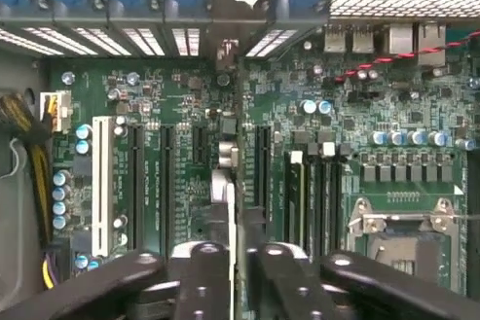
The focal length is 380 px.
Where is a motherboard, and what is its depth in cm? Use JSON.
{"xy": [350, 162], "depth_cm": 25.3}
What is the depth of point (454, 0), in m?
0.183
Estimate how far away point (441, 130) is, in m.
0.255
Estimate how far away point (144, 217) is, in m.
0.247
